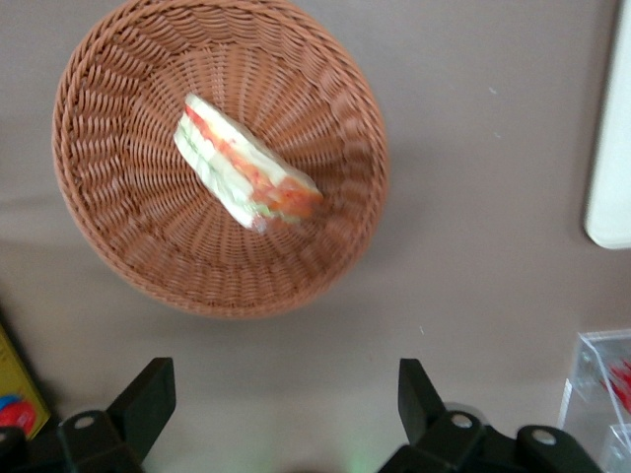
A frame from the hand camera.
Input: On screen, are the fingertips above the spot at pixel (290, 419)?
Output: Yes.
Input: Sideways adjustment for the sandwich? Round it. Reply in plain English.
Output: Roughly 2 inches to the left for the sandwich.
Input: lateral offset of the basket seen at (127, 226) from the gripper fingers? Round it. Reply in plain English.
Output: Estimate: 7 inches to the left.
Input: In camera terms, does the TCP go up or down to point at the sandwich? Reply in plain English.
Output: Needs to go up.
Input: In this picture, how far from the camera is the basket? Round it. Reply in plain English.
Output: It's about 15 inches away.
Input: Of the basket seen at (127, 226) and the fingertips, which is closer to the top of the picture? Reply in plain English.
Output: The basket seen at (127, 226) is closer to the top edge than the fingertips.
